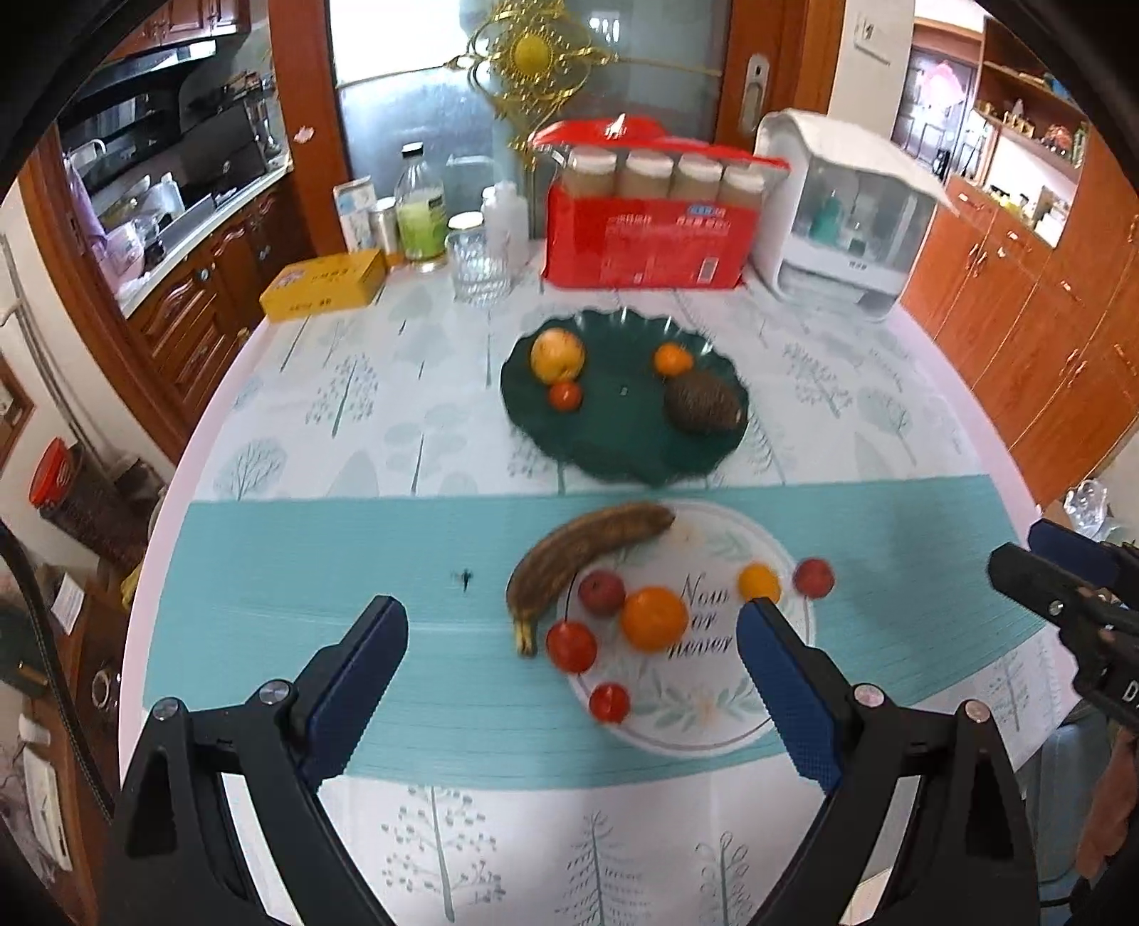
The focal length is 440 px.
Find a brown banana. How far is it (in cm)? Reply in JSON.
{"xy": [584, 549], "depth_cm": 30.3}
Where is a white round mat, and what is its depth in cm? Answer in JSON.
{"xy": [712, 706], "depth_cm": 26.5}
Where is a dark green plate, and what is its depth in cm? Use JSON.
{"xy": [627, 449], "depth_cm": 38.5}
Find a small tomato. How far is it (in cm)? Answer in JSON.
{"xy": [564, 396], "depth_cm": 39.5}
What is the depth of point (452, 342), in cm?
47.9
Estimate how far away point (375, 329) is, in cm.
49.9
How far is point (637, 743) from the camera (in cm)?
25.2
